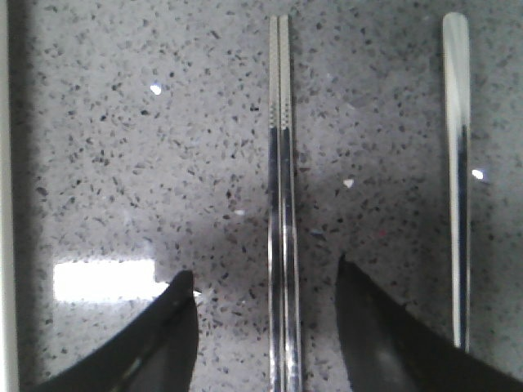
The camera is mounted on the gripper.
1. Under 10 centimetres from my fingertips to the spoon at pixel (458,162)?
yep
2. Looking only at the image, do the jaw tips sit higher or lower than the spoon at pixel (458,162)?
lower
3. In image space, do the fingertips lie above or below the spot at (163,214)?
below
